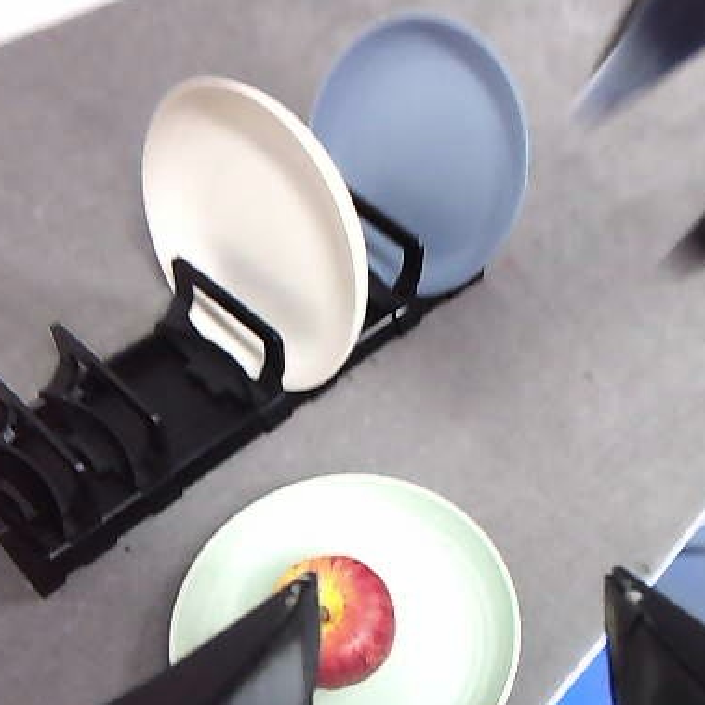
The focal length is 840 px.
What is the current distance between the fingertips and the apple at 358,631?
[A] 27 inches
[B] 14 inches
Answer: B
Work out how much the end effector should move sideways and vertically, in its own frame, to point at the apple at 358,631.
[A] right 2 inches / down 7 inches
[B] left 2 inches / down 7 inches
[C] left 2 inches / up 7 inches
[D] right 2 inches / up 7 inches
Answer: B
